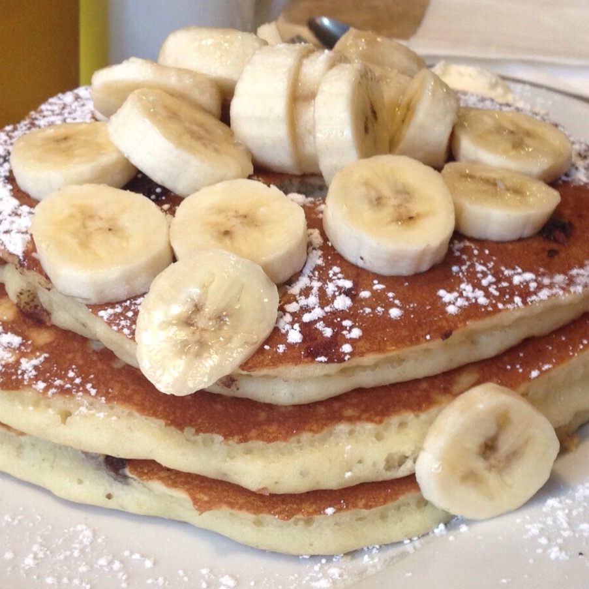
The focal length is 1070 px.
(1) Looking at the banana slice located at (203, 319), how wide is it in cm? Format: JSON
Solution: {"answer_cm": 3.3}
(2) checking depth order, the banana slice located at (203, 319) or the metal spoon nearer the camera? Format: JSON
Solution: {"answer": "banana slice"}
(3) Work out how far the butter pat is from the camera's viewpoint. (Unit: cm) Format: JSON
Solution: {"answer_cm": 37.5}
